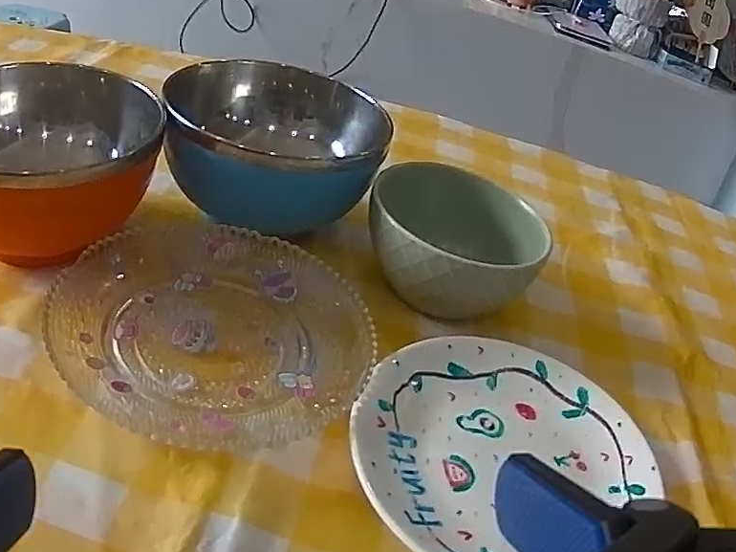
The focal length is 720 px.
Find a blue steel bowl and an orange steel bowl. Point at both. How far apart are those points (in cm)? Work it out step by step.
Blue steel bowl: pixel (239, 158), depth ≈ 33.1 cm
Orange steel bowl: pixel (79, 136), depth ≈ 35.8 cm
Offset across the image ≈ 8.6 cm
Depth offset = 35.8 - 33.1 = 2.7 cm
Distance = sqrt(offset across the image^2 + depth offset^2) = sqrt(8.6^2 + 2.7^2) = 9.0 cm
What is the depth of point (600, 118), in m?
1.463
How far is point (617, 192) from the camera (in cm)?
54.3
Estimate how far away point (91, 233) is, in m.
0.323
